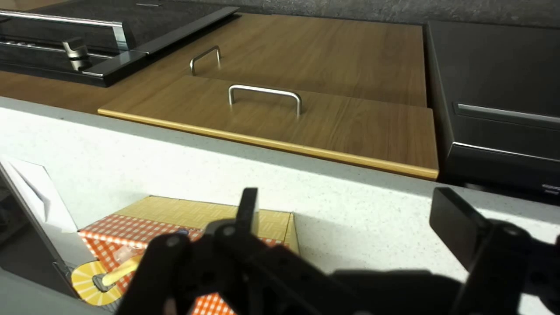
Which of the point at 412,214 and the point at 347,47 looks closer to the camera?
the point at 412,214

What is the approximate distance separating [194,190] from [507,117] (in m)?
0.403

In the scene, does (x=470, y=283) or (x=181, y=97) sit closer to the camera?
(x=470, y=283)

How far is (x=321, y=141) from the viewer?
0.384 metres

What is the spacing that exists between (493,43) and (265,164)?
60.2 cm

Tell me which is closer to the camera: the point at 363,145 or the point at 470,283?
the point at 470,283

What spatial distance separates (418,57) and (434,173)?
0.443 m

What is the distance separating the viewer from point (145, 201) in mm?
426

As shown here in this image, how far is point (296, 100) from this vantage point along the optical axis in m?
0.433

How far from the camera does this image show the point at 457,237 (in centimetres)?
13.6

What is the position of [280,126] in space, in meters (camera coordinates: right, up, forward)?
(-0.001, 0.040, 0.414)

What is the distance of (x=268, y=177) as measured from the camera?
1.191 ft

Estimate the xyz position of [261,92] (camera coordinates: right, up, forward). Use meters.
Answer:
(-0.030, 0.100, 0.494)

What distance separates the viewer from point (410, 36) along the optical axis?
81.7 centimetres

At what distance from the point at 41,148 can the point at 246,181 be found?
1.103 ft

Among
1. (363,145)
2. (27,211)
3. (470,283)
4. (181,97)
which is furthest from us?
(27,211)

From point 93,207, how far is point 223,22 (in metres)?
0.619

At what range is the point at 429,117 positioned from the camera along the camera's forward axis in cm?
43.1

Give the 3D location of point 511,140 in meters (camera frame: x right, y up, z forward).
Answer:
(0.252, 0.019, 0.352)

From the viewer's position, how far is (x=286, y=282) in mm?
84

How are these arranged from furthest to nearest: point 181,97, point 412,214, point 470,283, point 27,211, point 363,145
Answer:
point 27,211, point 181,97, point 363,145, point 412,214, point 470,283

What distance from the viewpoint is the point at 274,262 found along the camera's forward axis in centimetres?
9.2

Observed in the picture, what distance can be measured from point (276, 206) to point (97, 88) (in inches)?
15.55
